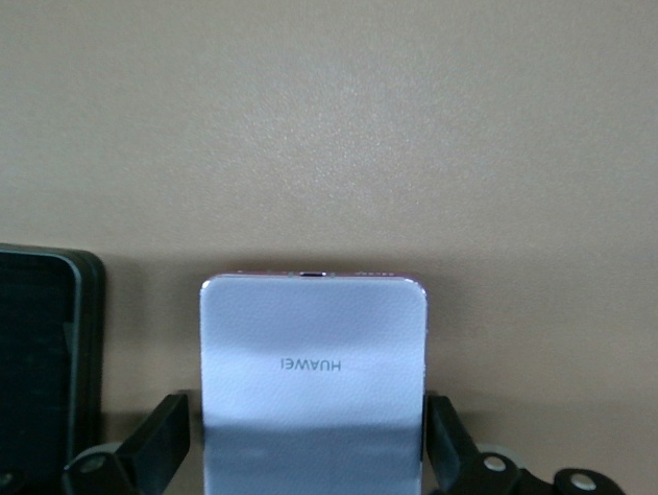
Prompt: Give me the direct distance from point column 511, row 23 to point column 378, row 227. Report lengths in centimetres. Roughly is fine. Just the number.
Response: 8

Prompt: Need depth of point column 204, row 303 from the camera. Report lengths in centimetres. Roughly is fine. Just the number.
Response: 12

Prompt: How far does point column 188, row 263 lie from the point of view of this shot? Report lengths in centimetres. Roughly is fine. Just the number.
Response: 14

Prompt: What's the distance between point column 495, row 433 and point column 204, row 303? Report lengths in centimetres. Roughly is fine. Just the number.
Response: 12

Prompt: the depth at point column 511, row 23? Report lengths in centimetres. Roughly is fine. Just the number.
Response: 14

Prompt: How far is it from point column 526, row 69 over to point column 0, row 194? Report lengths in centimetres. Roughly is fine. Just the number.
Response: 19

Prompt: How far back from the lens is point column 0, row 194? Report lengths in centimetres. Roughly is fine. Just the number.
Response: 14

Prompt: Point column 495, row 433 is less than 30 cm from camera, true?
Response: yes

